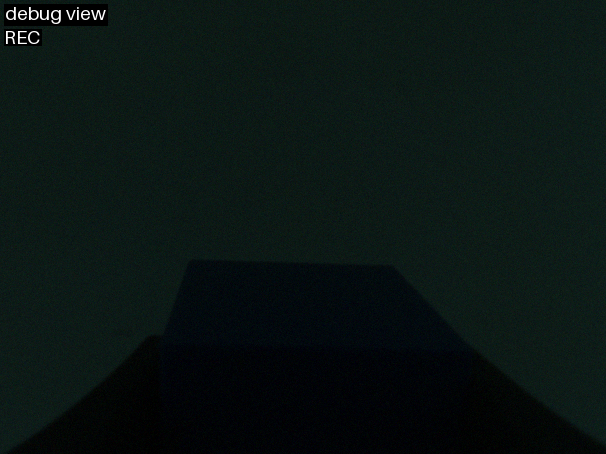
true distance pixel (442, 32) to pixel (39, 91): 8.1 inches
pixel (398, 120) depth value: 12.0 inches
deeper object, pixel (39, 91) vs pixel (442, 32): Pixel (442, 32)
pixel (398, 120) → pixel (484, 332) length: 4.8 inches
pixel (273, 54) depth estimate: 11.3 inches
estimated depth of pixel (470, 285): 12.4 inches
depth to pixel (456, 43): 12.2 inches
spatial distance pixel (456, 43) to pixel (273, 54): 3.9 inches
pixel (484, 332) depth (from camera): 12.4 inches
